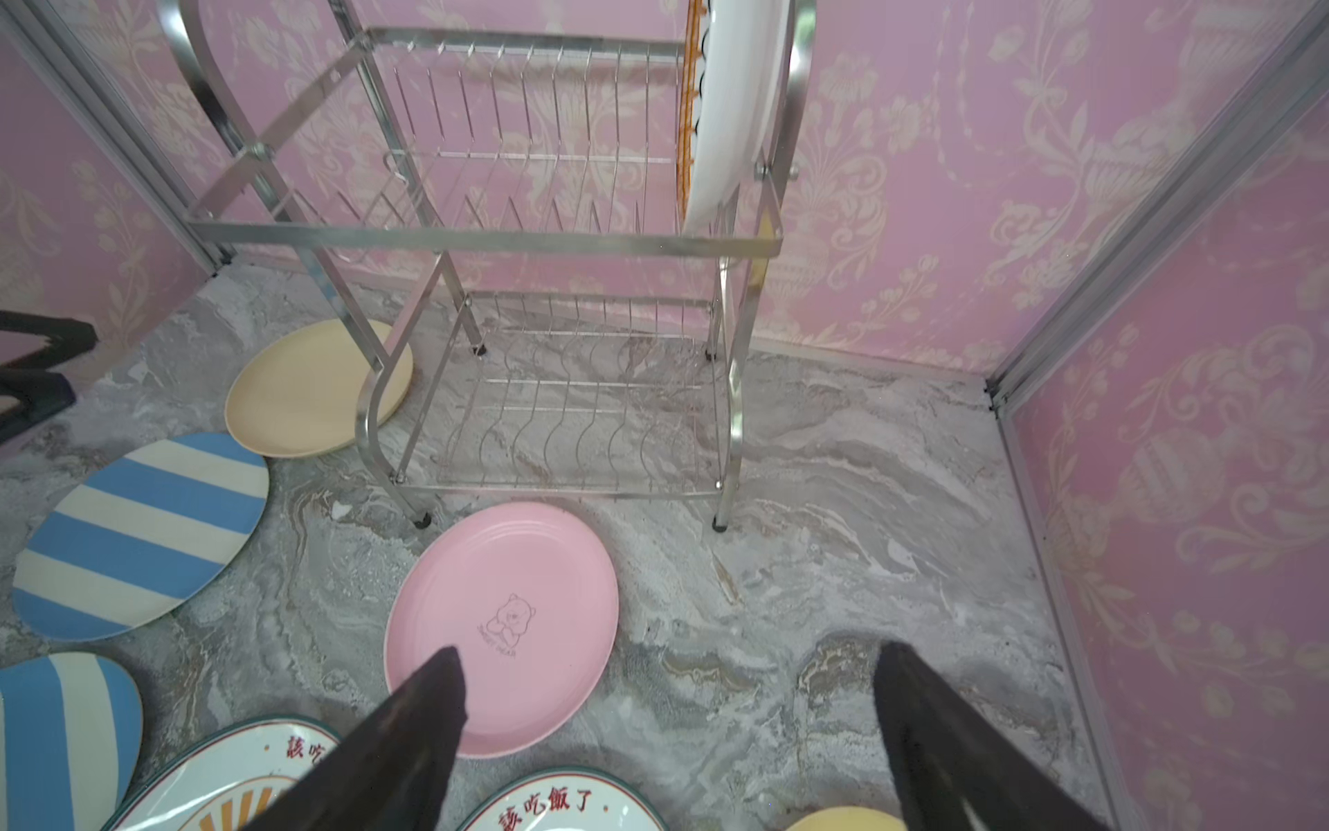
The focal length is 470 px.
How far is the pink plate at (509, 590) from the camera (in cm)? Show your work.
Physical span ≈ 19.8 cm
Edges: (427, 550), (585, 698)
Span in pixels = √((585 - 427)² + (698 - 550)²) = 216 px
Distance from the camera = focal length × physical span / span in pixels = 470 × 19.8 / 216 = 43.1 cm
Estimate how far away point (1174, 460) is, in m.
0.42
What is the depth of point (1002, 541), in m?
0.50
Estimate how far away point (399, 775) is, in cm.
7.3
